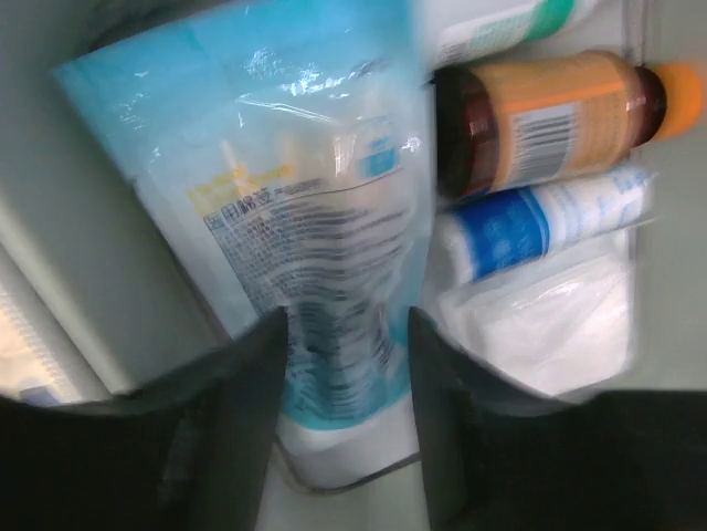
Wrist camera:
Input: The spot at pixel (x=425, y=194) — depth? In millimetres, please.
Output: approx. 121 mm
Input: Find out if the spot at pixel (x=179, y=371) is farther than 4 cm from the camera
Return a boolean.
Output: true
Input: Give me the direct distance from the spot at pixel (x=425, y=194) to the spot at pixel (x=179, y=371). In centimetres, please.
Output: approx. 7.7 cm
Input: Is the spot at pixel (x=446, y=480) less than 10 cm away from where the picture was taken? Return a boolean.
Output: true
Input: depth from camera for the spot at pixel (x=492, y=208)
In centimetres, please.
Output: approx. 16.7 cm
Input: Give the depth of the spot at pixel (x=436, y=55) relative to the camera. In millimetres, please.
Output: approx. 121 mm
